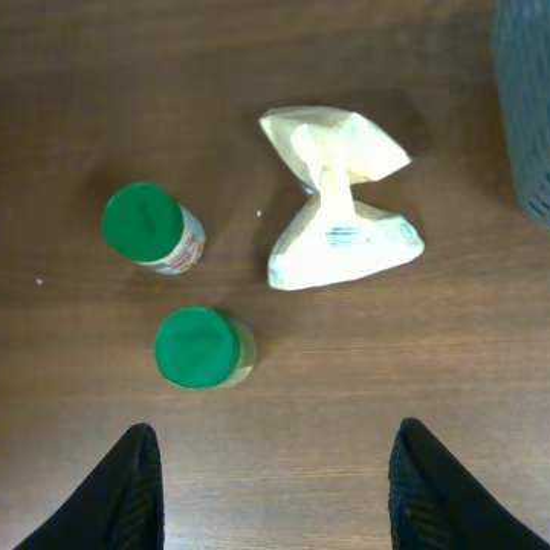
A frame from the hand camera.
Question: Can I get the width of the green-lidded jar located at (205,342) (cm)? Leave out the unit.
Answer: 8.8

Question: Depth estimate for the green-lidded jar located at (205,342), please. In cm, please. Leave out the unit.
Answer: 39.3

